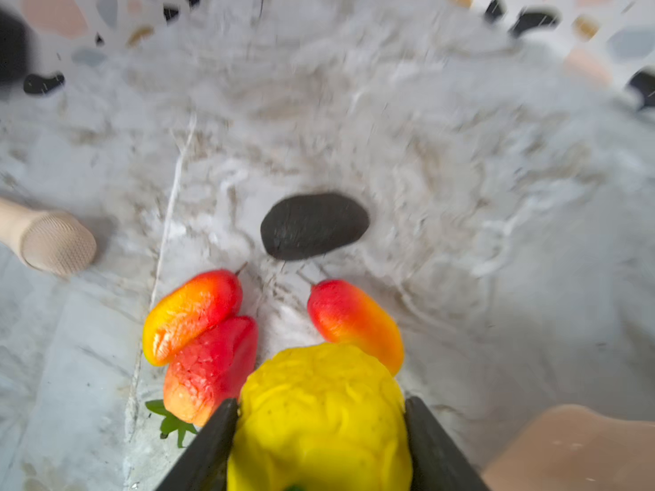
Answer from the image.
Find the depth of the spot at column 607, row 86. Write numbers in words. -> Thirty-five centimetres.
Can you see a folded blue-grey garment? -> No.
I'd like to know the distance between the yellow citrus at column 316, row 422 and the spot at column 358, row 423. Write numbers in words. Write "absent" for anything that's not in the picture. -> One centimetre.
Guess how far the spot at column 448, row 352 is from the lens. Write numbers in words. -> Twenty-four centimetres.
